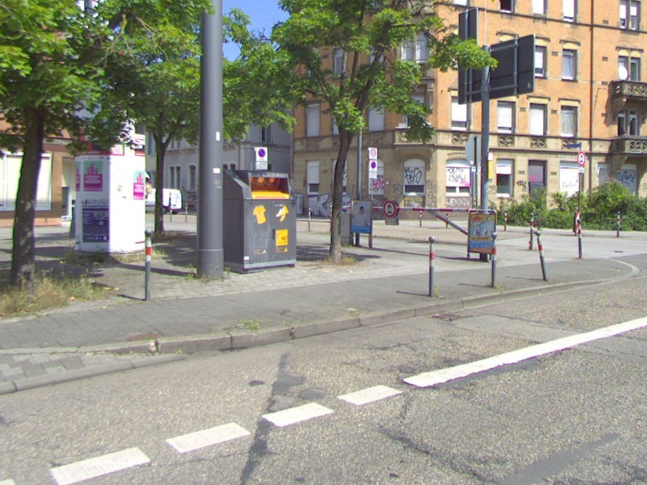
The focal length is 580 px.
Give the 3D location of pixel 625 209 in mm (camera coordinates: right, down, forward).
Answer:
(13281, -1400, 25167)

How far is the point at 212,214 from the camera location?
377 inches

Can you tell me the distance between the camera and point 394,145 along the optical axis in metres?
31.9

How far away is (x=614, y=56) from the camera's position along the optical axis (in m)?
34.9

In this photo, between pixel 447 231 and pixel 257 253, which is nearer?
pixel 257 253

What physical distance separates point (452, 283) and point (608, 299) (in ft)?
7.79

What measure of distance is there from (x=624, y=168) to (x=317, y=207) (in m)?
19.6

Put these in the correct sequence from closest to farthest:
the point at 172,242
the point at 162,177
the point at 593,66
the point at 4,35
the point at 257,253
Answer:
1. the point at 4,35
2. the point at 257,253
3. the point at 172,242
4. the point at 162,177
5. the point at 593,66

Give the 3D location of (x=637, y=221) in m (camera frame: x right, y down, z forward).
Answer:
(13.18, -0.83, 24.06)

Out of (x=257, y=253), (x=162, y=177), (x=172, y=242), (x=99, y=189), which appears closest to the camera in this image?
(x=257, y=253)

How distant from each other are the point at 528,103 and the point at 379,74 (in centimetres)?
2282

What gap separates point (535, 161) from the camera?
33992 millimetres

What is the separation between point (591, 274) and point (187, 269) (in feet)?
25.4

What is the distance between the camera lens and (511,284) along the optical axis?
982 cm

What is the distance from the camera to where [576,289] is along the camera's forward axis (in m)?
9.97

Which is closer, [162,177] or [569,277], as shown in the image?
[569,277]

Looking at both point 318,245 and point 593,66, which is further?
point 593,66

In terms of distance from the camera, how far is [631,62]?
3551 cm

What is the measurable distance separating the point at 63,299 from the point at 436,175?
26077 millimetres

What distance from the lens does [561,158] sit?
34.7m

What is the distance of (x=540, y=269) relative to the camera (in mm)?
11690

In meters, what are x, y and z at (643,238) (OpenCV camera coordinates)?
(10.94, -0.13, 19.66)

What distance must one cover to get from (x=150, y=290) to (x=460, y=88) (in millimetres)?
9223
